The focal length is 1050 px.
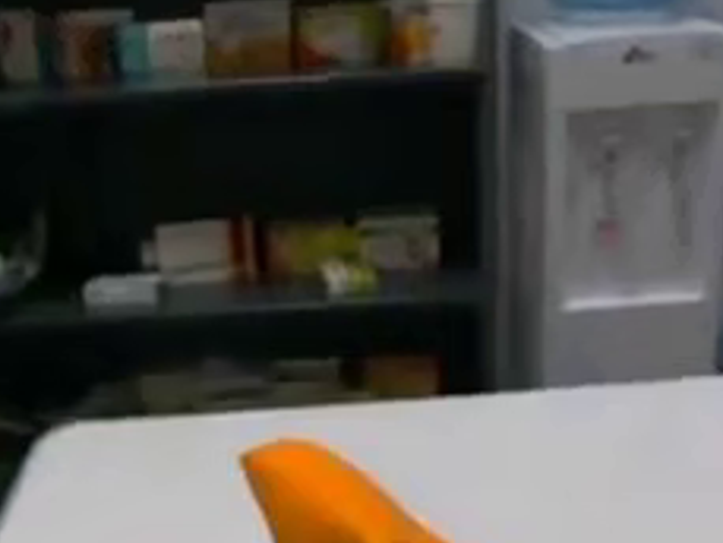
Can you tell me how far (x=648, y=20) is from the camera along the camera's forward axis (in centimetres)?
165.0

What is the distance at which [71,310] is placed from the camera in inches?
71.32

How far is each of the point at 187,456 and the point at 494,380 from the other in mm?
1360

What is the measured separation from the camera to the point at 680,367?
175.2cm

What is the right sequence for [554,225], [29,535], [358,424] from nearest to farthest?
[29,535], [358,424], [554,225]

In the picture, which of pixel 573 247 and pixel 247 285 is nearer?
pixel 573 247

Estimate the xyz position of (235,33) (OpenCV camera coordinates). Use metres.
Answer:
(-0.218, -0.403, 1.817)

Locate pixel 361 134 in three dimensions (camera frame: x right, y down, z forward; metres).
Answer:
(-0.002, -0.250, 1.963)

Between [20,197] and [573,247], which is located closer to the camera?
[573,247]

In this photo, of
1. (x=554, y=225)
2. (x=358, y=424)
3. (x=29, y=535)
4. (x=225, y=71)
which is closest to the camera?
(x=29, y=535)

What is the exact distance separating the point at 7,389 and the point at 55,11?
0.740 m

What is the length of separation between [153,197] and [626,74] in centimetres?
89.8

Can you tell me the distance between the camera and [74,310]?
71.33 inches

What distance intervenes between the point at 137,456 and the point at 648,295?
123.4 cm

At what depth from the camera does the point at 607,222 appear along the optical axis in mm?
1681

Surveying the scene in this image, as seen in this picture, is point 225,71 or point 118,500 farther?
point 225,71

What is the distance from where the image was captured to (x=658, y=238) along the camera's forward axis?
1697mm

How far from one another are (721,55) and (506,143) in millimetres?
401

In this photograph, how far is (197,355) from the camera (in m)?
2.052

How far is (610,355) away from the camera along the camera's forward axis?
5.699 ft

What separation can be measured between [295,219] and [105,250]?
0.374 m

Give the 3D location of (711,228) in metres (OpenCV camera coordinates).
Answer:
(0.557, -0.065, 1.691)

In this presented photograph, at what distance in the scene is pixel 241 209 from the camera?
1998mm
